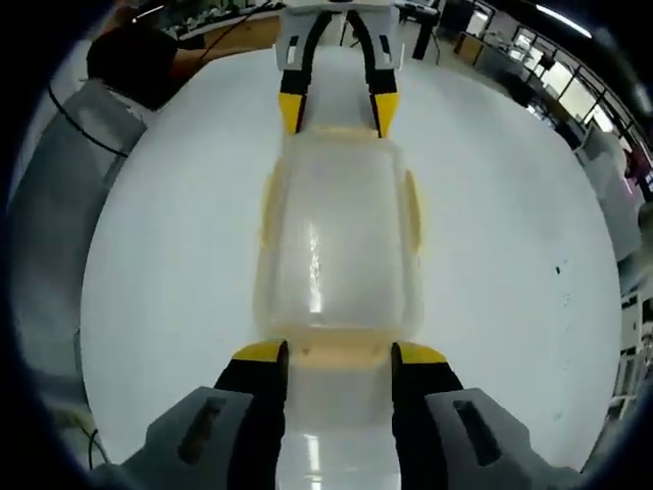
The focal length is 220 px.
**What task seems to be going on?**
Handling a plastic container

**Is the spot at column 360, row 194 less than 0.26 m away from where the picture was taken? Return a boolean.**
True

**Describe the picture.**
A fisheye view shows gripper jaws with yellow tips around a translucent, pale yellow-edged container on a white table, with an office-like room in the background.

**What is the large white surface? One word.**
Table

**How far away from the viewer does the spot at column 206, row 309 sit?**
Roughly 0.129 m.

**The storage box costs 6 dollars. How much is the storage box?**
The storage box costs 6 dollars.

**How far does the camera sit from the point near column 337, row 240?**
Roughly 0.150 m.

